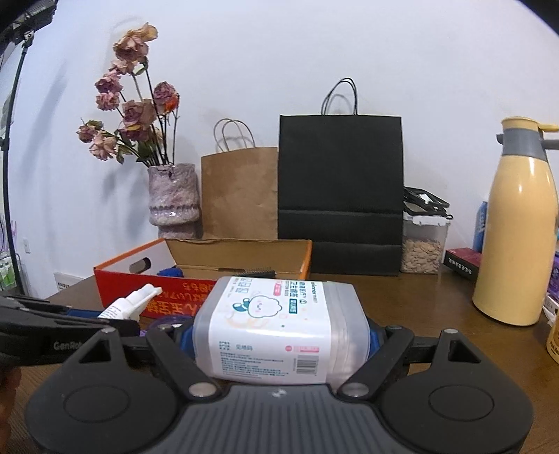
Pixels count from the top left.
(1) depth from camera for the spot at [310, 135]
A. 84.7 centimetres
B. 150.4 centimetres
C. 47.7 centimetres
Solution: C. 47.7 centimetres
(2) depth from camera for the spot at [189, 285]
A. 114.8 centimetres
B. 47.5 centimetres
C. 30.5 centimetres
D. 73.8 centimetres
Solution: C. 30.5 centimetres
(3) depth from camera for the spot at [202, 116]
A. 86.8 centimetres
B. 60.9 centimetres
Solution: B. 60.9 centimetres
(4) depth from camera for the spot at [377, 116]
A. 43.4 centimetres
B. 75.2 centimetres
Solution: A. 43.4 centimetres
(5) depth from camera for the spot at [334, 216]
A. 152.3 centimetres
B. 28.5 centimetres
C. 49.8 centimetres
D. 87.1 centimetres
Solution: C. 49.8 centimetres
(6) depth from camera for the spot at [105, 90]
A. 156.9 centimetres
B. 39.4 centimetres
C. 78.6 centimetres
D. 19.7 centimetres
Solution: B. 39.4 centimetres
